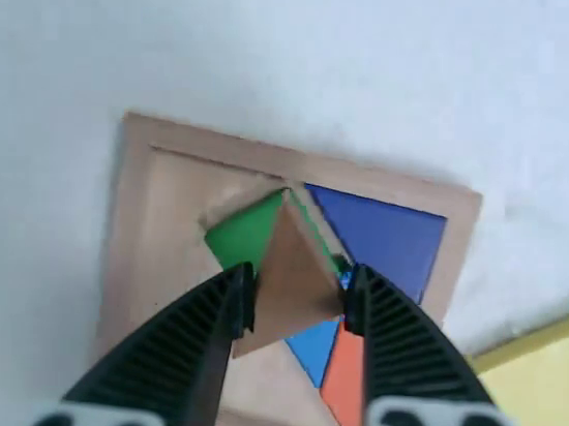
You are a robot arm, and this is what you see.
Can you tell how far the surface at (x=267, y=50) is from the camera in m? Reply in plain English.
Looking through the camera, the surface at (x=267, y=50) is about 0.162 meters away.

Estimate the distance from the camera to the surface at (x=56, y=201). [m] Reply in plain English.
The surface at (x=56, y=201) lies at roughly 0.178 meters from the camera.

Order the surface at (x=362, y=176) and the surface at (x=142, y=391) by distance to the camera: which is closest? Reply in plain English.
Out of the surface at (x=362, y=176) and the surface at (x=142, y=391), closest to the camera is the surface at (x=142, y=391).

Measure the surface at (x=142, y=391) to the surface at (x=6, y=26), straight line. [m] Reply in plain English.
The vector from the surface at (x=142, y=391) to the surface at (x=6, y=26) has a length of 0.146 meters.

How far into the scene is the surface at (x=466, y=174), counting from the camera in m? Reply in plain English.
The distance between the camera and the surface at (x=466, y=174) comes out to 0.164 meters.

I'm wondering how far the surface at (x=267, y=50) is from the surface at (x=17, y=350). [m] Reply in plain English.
The straight-line distance between the surface at (x=17, y=350) and the surface at (x=267, y=50) is 0.160 meters.

